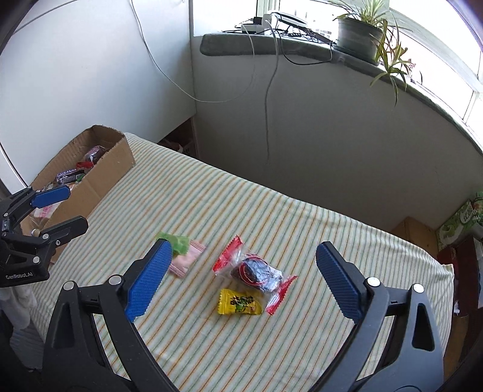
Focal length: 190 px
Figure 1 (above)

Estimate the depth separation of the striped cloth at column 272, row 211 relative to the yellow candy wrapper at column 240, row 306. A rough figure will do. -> ~0.09 meters
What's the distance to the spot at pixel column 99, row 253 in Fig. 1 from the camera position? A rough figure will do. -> ~0.19 meters
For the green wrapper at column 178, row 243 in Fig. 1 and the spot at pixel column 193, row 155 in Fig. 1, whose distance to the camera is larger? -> the spot at pixel column 193, row 155 in Fig. 1
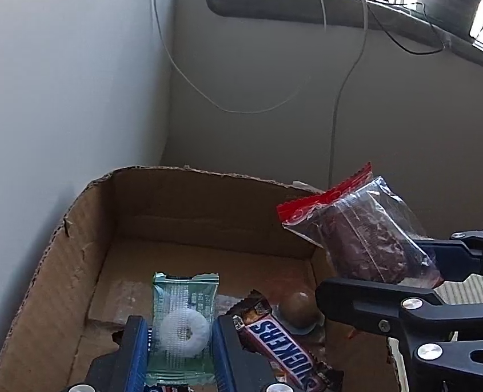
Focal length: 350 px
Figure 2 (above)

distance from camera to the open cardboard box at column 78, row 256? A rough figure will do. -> ~0.19 meters
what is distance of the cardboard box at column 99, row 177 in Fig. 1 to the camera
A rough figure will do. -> ~0.23 meters
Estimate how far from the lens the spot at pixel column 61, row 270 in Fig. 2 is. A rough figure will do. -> ~0.17 meters
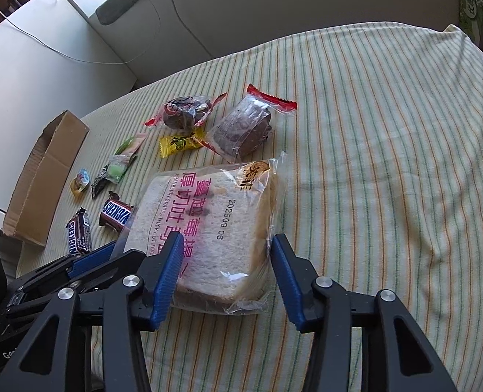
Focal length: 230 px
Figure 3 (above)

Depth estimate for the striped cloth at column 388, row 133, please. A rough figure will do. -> ~0.14 meters
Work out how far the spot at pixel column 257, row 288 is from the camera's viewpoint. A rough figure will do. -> ~0.11 meters
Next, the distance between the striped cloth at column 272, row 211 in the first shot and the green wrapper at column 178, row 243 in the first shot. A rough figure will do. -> ~0.13 meters
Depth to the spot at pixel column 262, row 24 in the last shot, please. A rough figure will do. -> ~0.48 meters
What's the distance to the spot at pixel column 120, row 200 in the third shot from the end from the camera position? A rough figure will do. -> ~0.25 meters
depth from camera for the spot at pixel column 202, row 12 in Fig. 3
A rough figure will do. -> ~0.45 meters
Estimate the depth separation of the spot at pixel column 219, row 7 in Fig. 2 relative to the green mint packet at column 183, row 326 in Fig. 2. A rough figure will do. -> ~0.39 meters
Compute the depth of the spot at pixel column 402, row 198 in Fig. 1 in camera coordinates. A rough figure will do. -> ~0.48 meters
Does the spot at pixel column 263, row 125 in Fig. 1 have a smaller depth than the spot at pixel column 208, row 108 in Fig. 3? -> no
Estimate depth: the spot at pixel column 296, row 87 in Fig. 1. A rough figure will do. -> ~0.44 meters
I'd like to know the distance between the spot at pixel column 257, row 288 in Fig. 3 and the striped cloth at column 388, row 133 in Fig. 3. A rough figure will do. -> ~0.14 meters
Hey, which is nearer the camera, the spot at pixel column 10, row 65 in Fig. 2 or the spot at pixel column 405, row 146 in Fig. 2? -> the spot at pixel column 10, row 65 in Fig. 2
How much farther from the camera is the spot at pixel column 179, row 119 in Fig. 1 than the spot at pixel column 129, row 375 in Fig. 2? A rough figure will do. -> 0.53 meters
